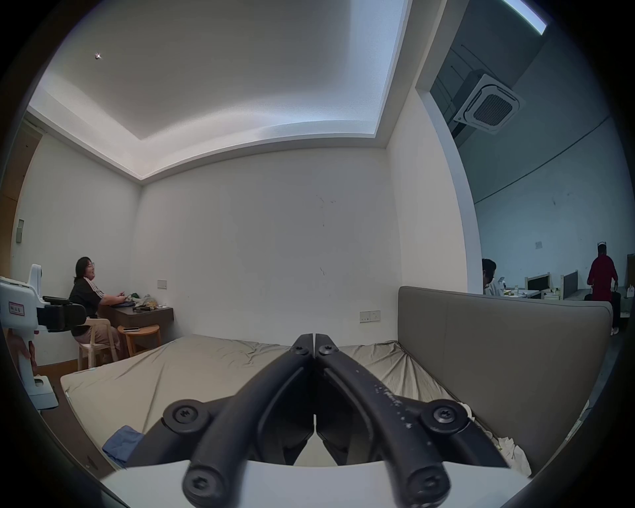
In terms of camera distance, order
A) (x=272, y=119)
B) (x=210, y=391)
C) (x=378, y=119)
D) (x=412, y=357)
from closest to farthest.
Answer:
(x=210, y=391) → (x=412, y=357) → (x=378, y=119) → (x=272, y=119)

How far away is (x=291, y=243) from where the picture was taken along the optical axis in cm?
159.7

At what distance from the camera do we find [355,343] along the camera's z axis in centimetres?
145.8

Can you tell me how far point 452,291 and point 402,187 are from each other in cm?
96.6

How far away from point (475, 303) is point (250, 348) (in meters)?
1.534

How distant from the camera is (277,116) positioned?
1675 mm

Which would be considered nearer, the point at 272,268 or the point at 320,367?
the point at 320,367

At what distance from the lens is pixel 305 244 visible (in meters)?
1.588

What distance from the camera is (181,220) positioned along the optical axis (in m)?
1.714

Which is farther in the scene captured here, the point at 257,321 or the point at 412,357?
the point at 257,321

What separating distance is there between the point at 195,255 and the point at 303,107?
75.93 inches

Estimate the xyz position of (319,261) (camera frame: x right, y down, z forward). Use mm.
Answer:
(19, 56, 1564)

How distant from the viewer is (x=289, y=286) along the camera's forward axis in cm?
155.4

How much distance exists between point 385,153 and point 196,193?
6.753ft

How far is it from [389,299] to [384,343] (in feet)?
1.260

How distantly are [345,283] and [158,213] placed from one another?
7.701 ft

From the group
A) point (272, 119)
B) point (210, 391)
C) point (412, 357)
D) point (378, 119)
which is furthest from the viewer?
point (272, 119)

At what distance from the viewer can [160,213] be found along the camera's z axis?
1.756 metres

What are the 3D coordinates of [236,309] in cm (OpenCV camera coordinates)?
(-73.1, 49.6, 155.9)

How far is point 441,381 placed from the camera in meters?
0.665

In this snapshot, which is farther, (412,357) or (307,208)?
(307,208)

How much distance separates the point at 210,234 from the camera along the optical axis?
5.453 feet

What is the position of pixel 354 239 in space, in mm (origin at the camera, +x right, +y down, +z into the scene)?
(308, -127, 1568)
